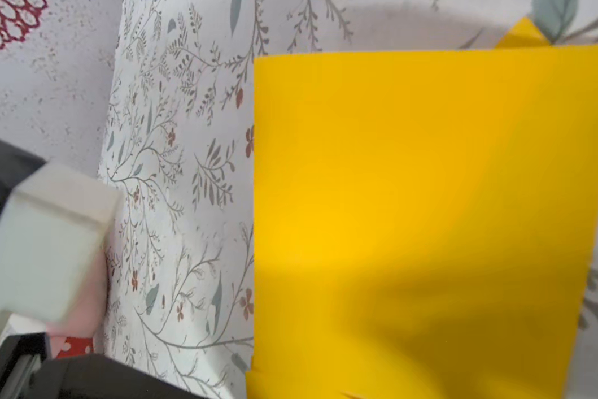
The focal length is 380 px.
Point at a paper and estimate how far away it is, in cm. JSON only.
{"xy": [432, 164], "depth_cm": 10.4}
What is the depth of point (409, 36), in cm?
12.6
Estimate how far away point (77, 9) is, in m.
0.510
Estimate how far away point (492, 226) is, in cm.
9.5
